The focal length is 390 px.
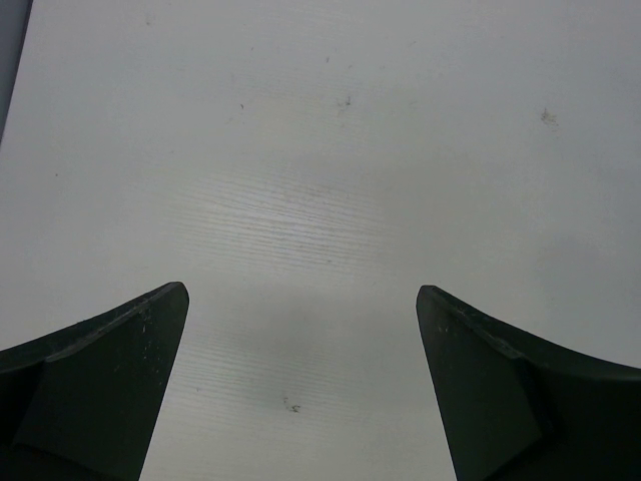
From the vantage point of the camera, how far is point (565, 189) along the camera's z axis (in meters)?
0.36

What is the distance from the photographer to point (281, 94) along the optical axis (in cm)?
34.8

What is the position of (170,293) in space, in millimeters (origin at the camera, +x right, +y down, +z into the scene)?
(-50, 16, 133)

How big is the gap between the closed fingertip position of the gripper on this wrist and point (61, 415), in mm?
87

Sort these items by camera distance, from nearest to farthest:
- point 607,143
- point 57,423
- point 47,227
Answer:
point 57,423 < point 47,227 < point 607,143

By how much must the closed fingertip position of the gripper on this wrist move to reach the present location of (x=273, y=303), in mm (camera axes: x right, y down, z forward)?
(-31, 31, 188)

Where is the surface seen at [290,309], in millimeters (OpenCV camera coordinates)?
(-22, 54, 338)

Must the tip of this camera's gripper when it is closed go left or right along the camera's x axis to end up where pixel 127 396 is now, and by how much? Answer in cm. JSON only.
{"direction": "left", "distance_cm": 4.5}

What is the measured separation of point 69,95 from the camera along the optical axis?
0.34 m

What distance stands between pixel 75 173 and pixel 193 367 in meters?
0.19

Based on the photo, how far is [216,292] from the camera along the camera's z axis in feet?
1.10

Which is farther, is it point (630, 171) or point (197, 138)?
point (630, 171)

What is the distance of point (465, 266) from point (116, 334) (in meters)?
0.31

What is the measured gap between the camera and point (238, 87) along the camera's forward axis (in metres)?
0.35

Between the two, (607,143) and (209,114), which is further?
(607,143)

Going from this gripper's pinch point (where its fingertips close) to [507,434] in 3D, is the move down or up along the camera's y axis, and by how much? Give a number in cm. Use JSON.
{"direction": "down", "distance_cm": 2.2}

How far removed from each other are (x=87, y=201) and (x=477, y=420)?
34.2 centimetres

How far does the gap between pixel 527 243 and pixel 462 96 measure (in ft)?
0.49

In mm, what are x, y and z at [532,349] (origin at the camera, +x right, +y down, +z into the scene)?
(46, 22, 83)

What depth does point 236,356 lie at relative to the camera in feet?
1.09

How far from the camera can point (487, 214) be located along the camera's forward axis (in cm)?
35.6

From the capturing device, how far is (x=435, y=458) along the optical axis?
1.119ft

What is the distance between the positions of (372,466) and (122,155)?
344mm

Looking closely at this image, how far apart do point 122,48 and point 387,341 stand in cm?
34.6

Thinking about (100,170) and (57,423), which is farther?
(100,170)

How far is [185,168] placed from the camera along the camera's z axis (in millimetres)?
338

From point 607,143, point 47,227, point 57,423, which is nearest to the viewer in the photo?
point 57,423
